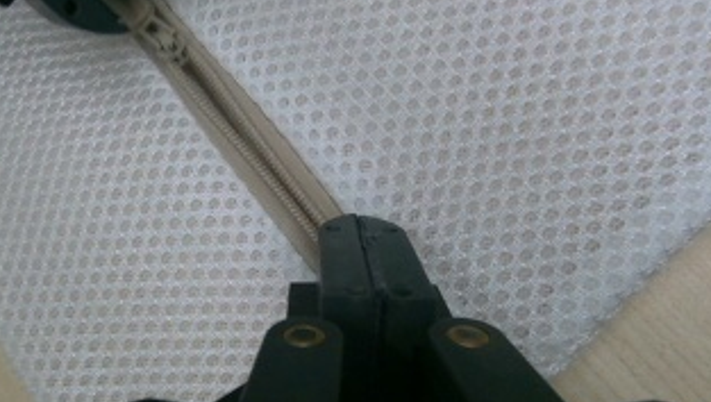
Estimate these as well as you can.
Point to the slider, then give the depth in centimeters.

(164, 35), 12.8 centimetres

Locate the zipper and estimate the distance from the camera (centimeters).

(232, 116), 12.3 centimetres

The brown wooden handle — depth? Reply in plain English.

No brown wooden handle in view, so I can't say.

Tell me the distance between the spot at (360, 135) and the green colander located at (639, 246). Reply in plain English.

I can't tell, because I don't see any green colander.

